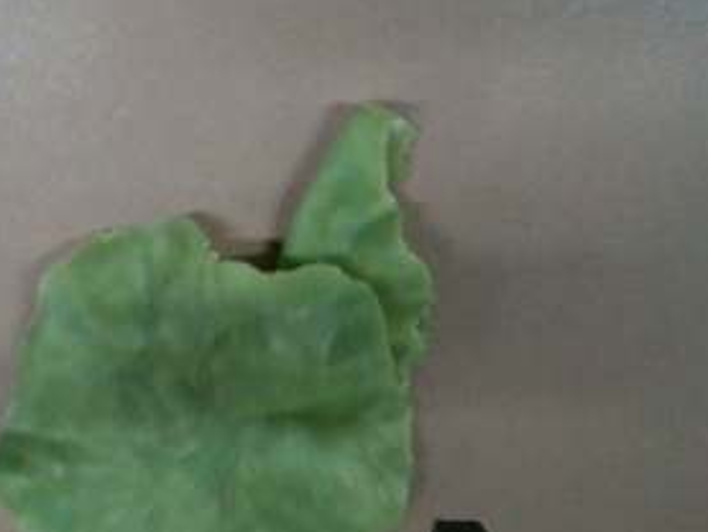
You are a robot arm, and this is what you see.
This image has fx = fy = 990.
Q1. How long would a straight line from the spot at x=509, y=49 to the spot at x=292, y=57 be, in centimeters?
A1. 5 centimeters

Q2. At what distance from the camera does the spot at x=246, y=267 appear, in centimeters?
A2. 24 centimeters

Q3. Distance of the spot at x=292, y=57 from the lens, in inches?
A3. 9 inches

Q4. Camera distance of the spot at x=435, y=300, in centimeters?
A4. 26 centimeters

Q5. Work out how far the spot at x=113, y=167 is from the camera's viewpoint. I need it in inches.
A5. 9 inches

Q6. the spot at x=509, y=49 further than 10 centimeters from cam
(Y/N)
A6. Y

